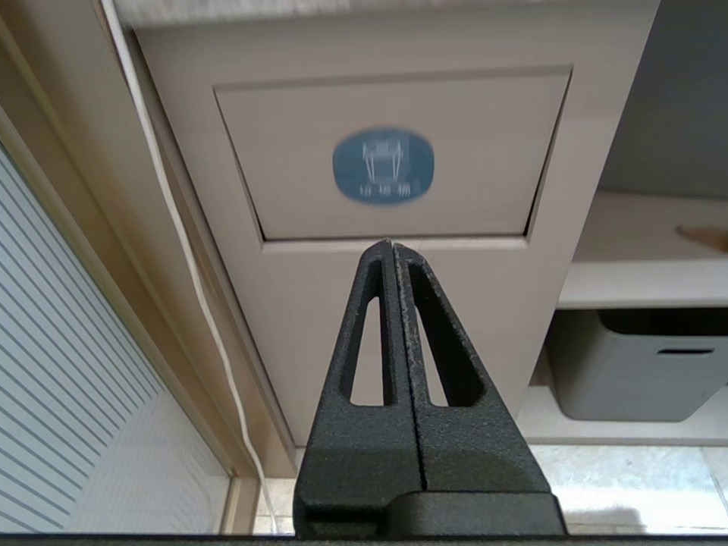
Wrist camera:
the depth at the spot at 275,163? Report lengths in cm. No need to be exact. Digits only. 48
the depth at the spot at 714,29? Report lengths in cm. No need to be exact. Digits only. 56
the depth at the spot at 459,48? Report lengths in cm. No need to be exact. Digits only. 39
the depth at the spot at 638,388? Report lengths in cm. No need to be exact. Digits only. 84
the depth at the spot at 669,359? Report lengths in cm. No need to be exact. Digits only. 76
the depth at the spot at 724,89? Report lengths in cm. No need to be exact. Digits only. 61
